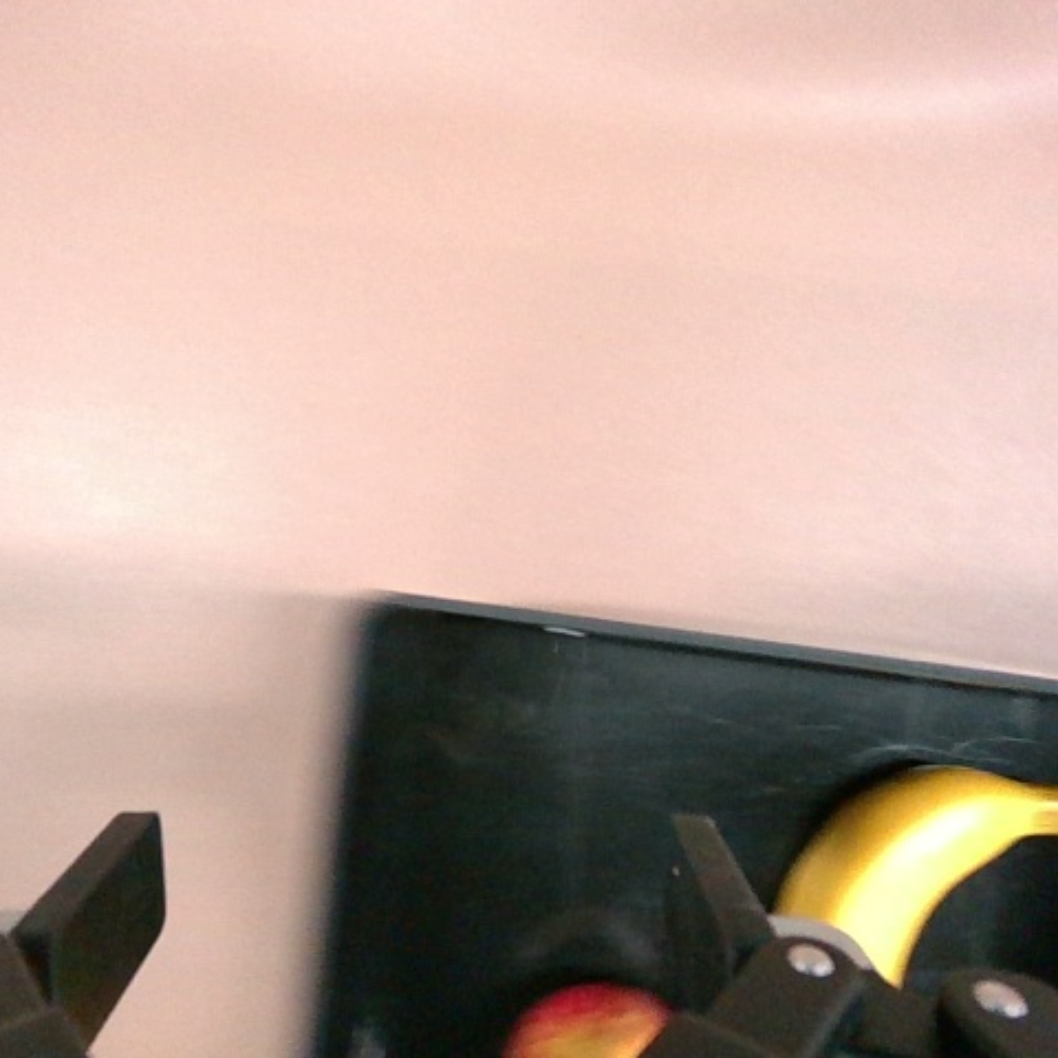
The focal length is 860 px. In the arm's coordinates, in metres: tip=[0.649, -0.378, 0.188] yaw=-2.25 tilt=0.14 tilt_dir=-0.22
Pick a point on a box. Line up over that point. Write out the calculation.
Box: pixel (638, 728)
Where the gripper would land: (472, 707)
Gap right in the picture ≈ 0.066 m
Gap up in the picture ≈ -0.008 m
Picture right, in the arm's axes = (cos(yaw), sin(yaw)) = (cos(-2.25), sin(-2.25)) = (-0.628, -0.778)
Picture up, in the arm's axes = (-sin(yaw), cos(yaw)) = (0.778, -0.628)
Move = gap right * picture right + gap up * picture up = 0.066 * (-0.628, -0.778) + (-0.008) * (0.778, -0.628) = (-0.048, -0.046) m
New position = tip + move = (0.649, -0.378) + (-0.048, -0.046) = (0.601, -0.424) m
Distance to move = sqrt((-0.048)^2 + (-0.046)^2) = 0.066 m
Already lined up (within 0.02 m)? 0.066 >= 0.02, so no
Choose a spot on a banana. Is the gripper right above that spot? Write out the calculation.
Banana: pixel (913, 849)
Where the gripper would land: (472, 707)
Gap right in the picture ≈ 0.158 m
Gap up in the picture ≈ -0.046 m
Picture right, in the arm's axes = (cos(yaw), sin(yaw)) = (cos(-2.25), sin(-2.25)) = (-0.628, -0.778)
Picture up, in the arm's axes = (-sin(yaw), cos(yaw)) = (0.778, -0.628)
Move = gap right * picture right + gap up * picture up = 0.158 * (-0.628, -0.778) + (-0.046) * (0.778, -0.628) = (-0.135, -0.094) m
New position = tip + move = (0.649, -0.378) + (-0.135, -0.094) = (0.514, -0.472) m
Distance to move = sqrt((-0.135)^2 + (-0.094)^2) = 0.165 m
Lined up (within 0.02 m)? 0.165 >= 0.02, so no
